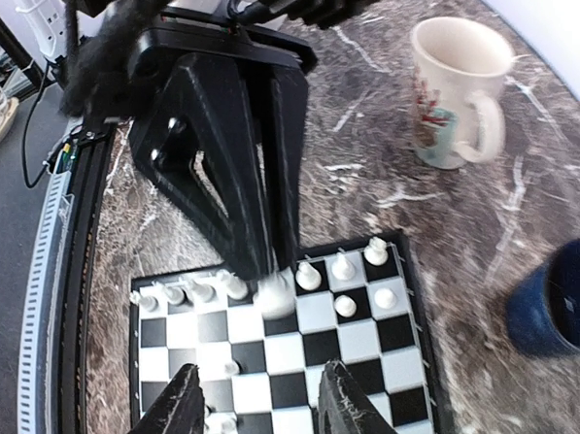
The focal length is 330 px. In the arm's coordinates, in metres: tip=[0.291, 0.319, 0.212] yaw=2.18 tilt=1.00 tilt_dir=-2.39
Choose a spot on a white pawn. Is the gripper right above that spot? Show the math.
White pawn: at (376, 252)
Where the gripper would land: (308, 384)
Gap right in the picture ≈ 0.067 m
Gap up in the picture ≈ 0.106 m
Picture right, in the arm's axes = (cos(yaw), sin(yaw)) = (cos(2.18), sin(2.18)) = (-0.572, 0.820)
Picture up, in the arm's axes = (-sin(yaw), cos(yaw)) = (-0.820, -0.572)
Move = gap right × picture right + gap up × picture up = 0.067 × (-0.572, 0.820) + 0.106 × (-0.820, -0.572) = (-0.125, -0.006) m
New position = tip + move = (0.291, 0.319) + (-0.125, -0.006) = (0.166, 0.313) m
Length of the move = √((-0.125)² + (-0.006)²) = 0.125 m
Lined up (within 0.02 m)? 0.125 ≥ 0.02, so no
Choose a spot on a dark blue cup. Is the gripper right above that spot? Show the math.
Dark blue cup: at (544, 304)
Where the gripper would land: (308, 384)
Gap right in the picture ≈ 0.175 m
Gap up in the picture ≈ 0.025 m
Picture right, in the arm's axes = (cos(yaw), sin(yaw)) = (cos(2.18), sin(2.18)) = (-0.572, 0.820)
Picture up, in the arm's axes = (-sin(yaw), cos(yaw)) = (-0.820, -0.572)
Move = gap right × picture right + gap up × picture up = 0.175 × (-0.572, 0.820) + 0.025 × (-0.820, -0.572) = (-0.121, 0.129) m
New position = tip + move = (0.291, 0.319) + (-0.121, 0.129) = (0.170, 0.448) m
Length of the move = √((-0.121)² + 0.129²) = 0.177 m
Lined up (within 0.02 m)? 0.177 ≥ 0.02, so no
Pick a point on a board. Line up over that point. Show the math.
Board: at (382, 345)
Where the gripper would land: (308, 384)
Gap right in the picture ≈ 0.063 m
Gap up in the picture ≈ 0.028 m
Picture right, in the arm's axes = (cos(yaw), sin(yaw)) = (cos(2.18), sin(2.18)) = (-0.572, 0.820)
Picture up, in the arm's axes = (-sin(yaw), cos(yaw)) = (-0.820, -0.572)
Move = gap right × picture right + gap up × picture up = 0.063 × (-0.572, 0.820) + 0.028 × (-0.820, -0.572) = (-0.059, 0.036) m
New position = tip + move = (0.291, 0.319) + (-0.059, 0.036) = (0.232, 0.355) m
Length of the move = √((-0.059)² + 0.036²) = 0.069 m
Lined up before the move (within 0.02 m)? 0.069 ≥ 0.02, so no
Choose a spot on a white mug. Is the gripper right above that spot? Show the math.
White mug: at (461, 58)
Where the gripper would land: (308, 384)
Gap right in the picture ≈ 0.188 m
Gap up in the picture ≈ 0.266 m
Picture right, in the arm's axes = (cos(yaw), sin(yaw)) = (cos(2.18), sin(2.18)) = (-0.572, 0.820)
Picture up, in the arm's axes = (-sin(yaw), cos(yaw)) = (-0.820, -0.572)
Move = gap right × picture right + gap up × picture up = 0.188 × (-0.572, 0.820) + 0.266 × (-0.820, -0.572) = (-0.326, 0.002) m
New position = tip + move = (0.291, 0.319) + (-0.326, 0.002) = (-0.035, 0.321) m
Length of the move = √((-0.326)² + 0.002²) = 0.326 m
Lined up (within 0.02 m)? 0.326 ≥ 0.02, so no
